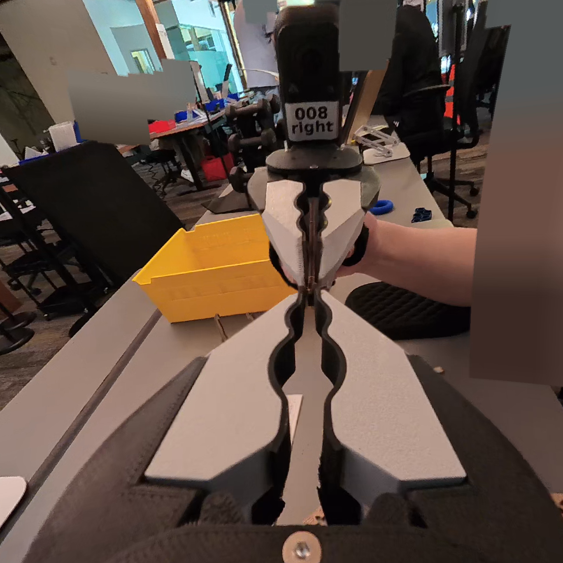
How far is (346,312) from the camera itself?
11.4cm

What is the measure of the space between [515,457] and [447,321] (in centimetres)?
39.3

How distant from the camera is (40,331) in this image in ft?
7.91

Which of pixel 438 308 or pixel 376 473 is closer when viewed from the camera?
pixel 376 473

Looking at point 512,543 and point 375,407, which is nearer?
point 512,543

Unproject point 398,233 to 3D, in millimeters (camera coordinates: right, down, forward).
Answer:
(136, -52, 374)

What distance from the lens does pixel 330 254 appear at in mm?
174

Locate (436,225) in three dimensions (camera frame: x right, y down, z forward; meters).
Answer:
(0.344, -0.117, 0.711)

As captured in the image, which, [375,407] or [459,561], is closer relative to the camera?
[459,561]

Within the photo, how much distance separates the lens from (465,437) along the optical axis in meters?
0.06

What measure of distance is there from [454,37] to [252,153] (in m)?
1.15

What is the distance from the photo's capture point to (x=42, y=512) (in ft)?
1.18

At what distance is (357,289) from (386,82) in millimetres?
1829

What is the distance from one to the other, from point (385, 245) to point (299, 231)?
20.9 centimetres

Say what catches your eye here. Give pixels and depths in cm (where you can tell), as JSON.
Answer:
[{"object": "grey table", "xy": [89, 376], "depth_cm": 55.5}, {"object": "yellow bin", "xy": [212, 269]}]

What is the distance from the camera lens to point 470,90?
172.1cm

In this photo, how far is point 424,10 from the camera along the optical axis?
2.22 m

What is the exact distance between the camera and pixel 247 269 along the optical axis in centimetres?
52.6
